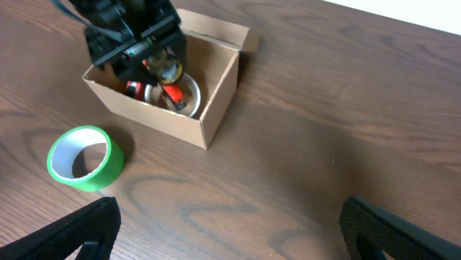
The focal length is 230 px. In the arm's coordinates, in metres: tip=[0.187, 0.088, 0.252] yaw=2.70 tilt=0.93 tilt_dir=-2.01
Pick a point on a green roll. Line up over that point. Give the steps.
Green roll: pixel (87, 136)
Going straight down, the gripper lands at: (228, 245)
Offset right in the image ~ -0.225 m
Offset up in the image ~ 0.151 m
Image right, in the arm's axes = (cos(yaw), sin(yaw)) = (cos(2.70), sin(2.70)) = (-0.904, 0.427)
Image up, in the arm's axes = (-sin(yaw), cos(yaw)) = (-0.427, -0.904)
Move = offset right * image right + offset up * image up = -0.225 * (-0.904, 0.427) + 0.151 * (-0.427, -0.904) = (0.139, -0.233) m
Target = tip + move = (0.187, 0.088) + (0.139, -0.233) = (0.326, -0.145) m
Length of the move = sqrt(0.139**2 + (-0.233)**2) = 0.271 m
Lined up before the move (within 0.02 m)? 0.271 >= 0.02, so no
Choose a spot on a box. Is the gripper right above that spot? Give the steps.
Box: pixel (218, 38)
Going straight down, the gripper lands at: (228, 245)
Offset right in the image ~ -0.019 m
Offset up in the image ~ 0.300 m
Image right, in the arm's axes = (cos(yaw), sin(yaw)) = (cos(2.70), sin(2.70)) = (-0.904, 0.427)
Image up, in the arm's axes = (-sin(yaw), cos(yaw)) = (-0.427, -0.904)
Move = offset right * image right + offset up * image up = -0.019 * (-0.904, 0.427) + 0.300 * (-0.427, -0.904) = (-0.111, -0.279) m
Target = tip + move = (0.187, 0.088) + (-0.111, -0.279) = (0.076, -0.191) m
Length of the move = sqrt((-0.111)**2 + (-0.279)**2) = 0.300 m
Lined up (within 0.02 m)? 0.300 >= 0.02, so no
